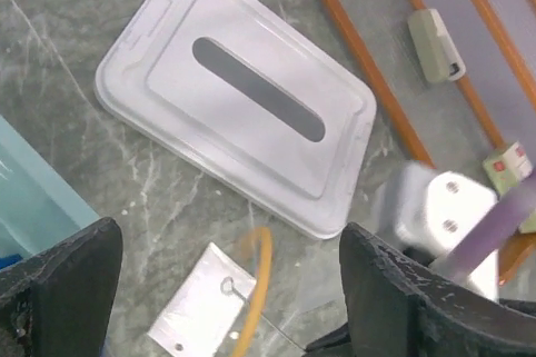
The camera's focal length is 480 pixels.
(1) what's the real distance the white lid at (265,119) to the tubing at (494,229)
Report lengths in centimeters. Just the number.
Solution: 34.0
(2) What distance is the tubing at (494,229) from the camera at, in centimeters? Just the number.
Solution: 17.0
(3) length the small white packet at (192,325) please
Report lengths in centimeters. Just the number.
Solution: 9.6
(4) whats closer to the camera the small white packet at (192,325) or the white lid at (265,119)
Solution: small white packet
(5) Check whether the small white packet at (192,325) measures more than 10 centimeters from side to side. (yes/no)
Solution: No.
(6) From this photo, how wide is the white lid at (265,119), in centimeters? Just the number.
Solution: 28.7
